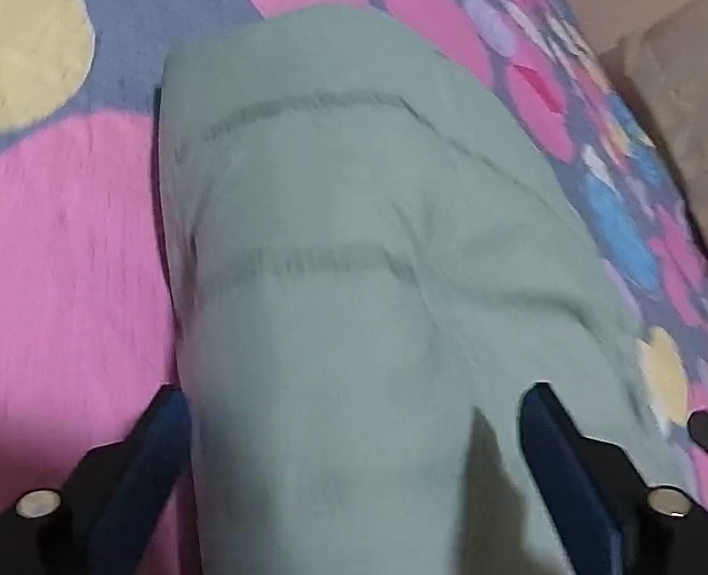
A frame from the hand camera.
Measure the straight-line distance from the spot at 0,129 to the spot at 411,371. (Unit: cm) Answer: 14.0cm
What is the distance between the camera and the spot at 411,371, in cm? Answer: 11.7cm
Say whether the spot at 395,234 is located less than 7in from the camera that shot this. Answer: yes
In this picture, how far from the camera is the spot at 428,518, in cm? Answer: 10.4cm
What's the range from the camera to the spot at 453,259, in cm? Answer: 14.9cm
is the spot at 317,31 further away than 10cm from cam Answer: yes
